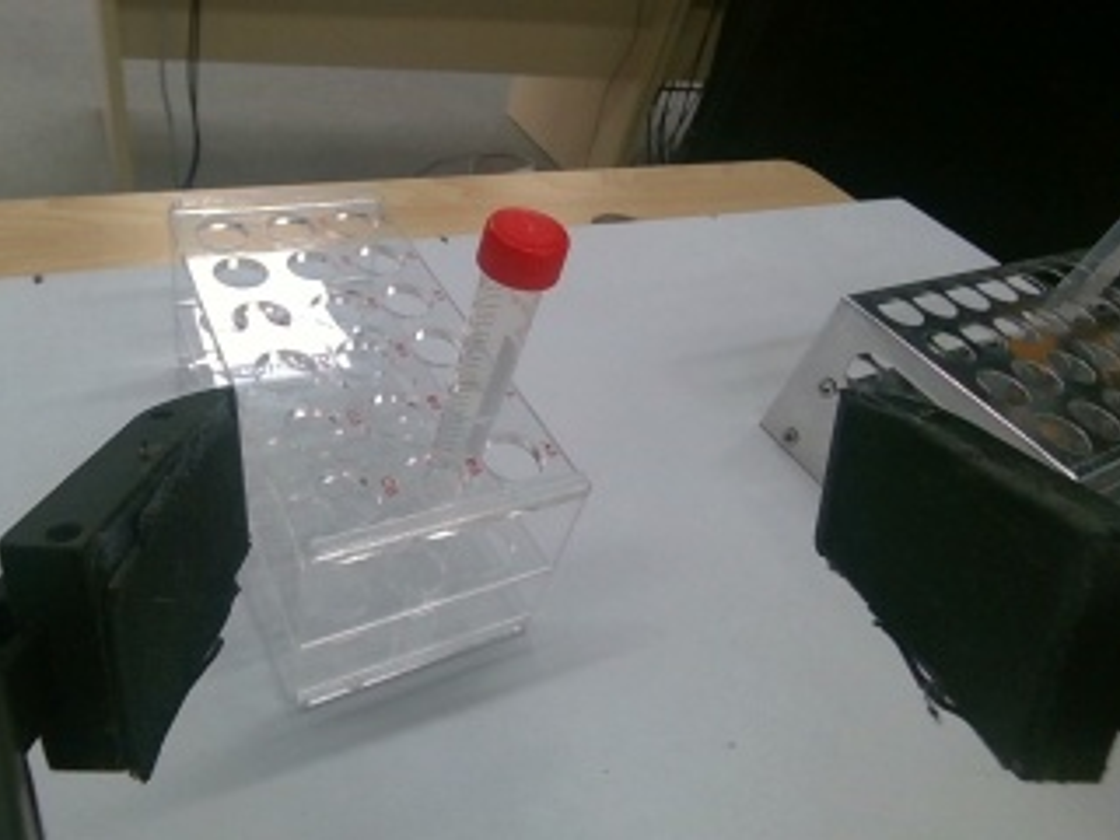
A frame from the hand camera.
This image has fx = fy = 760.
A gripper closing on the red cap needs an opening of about 0.02 m.
